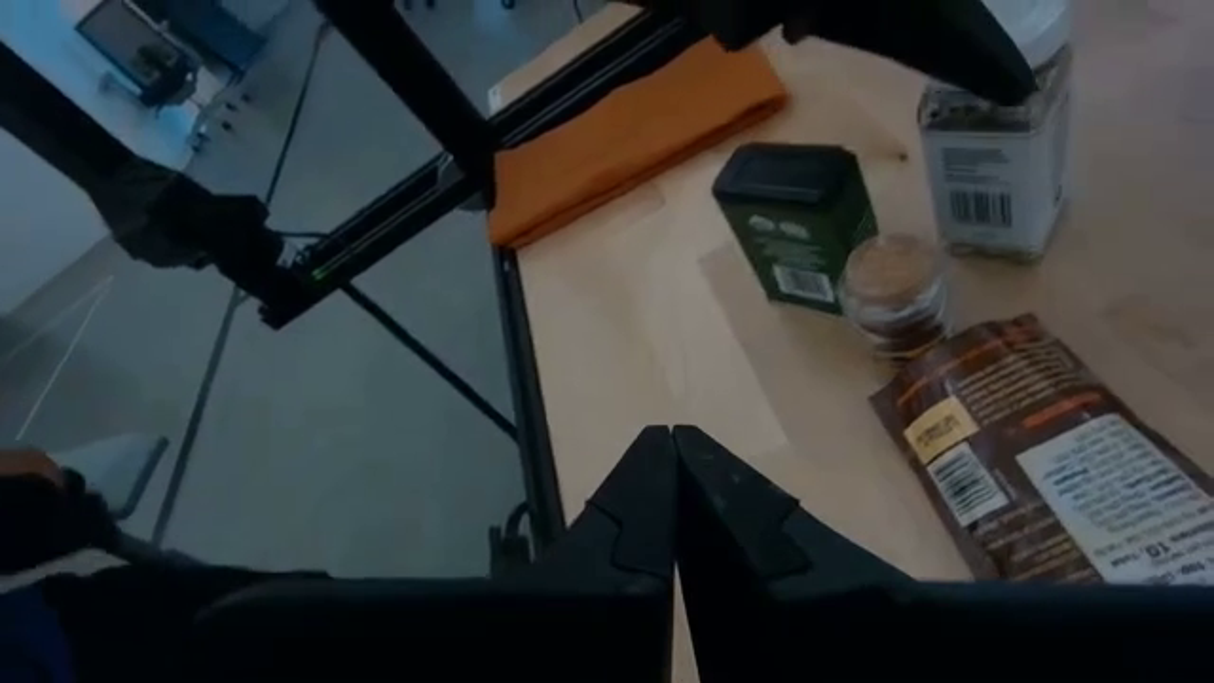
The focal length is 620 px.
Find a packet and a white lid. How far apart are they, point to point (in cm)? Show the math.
Packet: at (1072, 501), depth ≈ 20.3 cm
White lid: at (1038, 36), depth ≈ 19.0 cm
Offset across the image ≈ 15.0 cm
Depth offset = 20.3 − 19.0 = 1.3 cm
Straight-line distance = √(offset across the image² + depth offset²) = √(15.0² + 1.3²) = 15.1 cm
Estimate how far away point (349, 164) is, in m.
3.014
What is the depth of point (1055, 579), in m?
0.197
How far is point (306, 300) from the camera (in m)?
0.613
